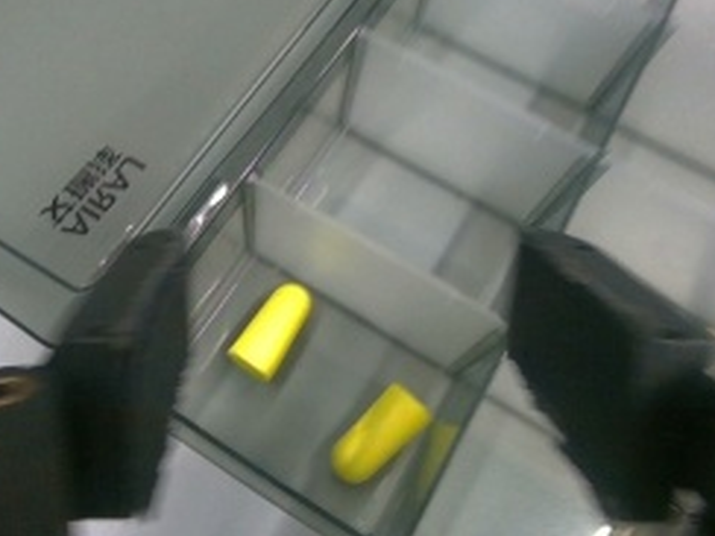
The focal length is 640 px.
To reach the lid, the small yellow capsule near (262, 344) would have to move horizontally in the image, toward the left.
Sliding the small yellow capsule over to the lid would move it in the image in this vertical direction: up.
